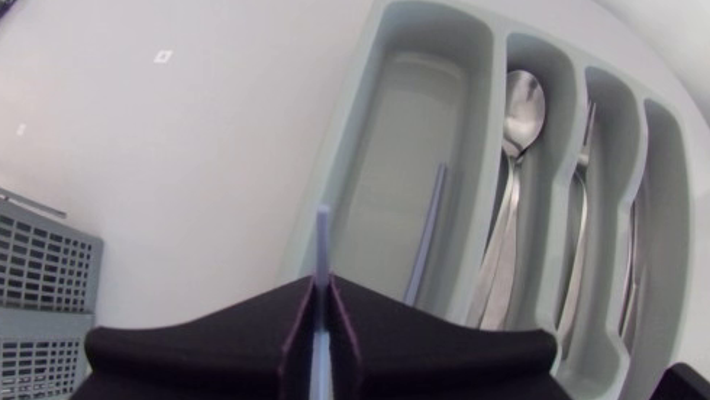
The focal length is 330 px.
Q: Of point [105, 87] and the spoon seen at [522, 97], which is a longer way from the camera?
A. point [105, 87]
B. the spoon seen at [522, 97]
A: A.
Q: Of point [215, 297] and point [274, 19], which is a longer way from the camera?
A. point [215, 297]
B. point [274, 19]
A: B.
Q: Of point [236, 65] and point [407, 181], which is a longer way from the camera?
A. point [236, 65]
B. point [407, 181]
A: A.
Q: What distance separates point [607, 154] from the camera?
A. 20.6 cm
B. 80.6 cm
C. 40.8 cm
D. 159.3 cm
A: A.
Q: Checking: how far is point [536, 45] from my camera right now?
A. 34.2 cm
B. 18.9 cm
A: B.
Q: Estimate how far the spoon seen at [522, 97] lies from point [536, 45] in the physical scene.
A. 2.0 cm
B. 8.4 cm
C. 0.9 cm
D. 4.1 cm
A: D.
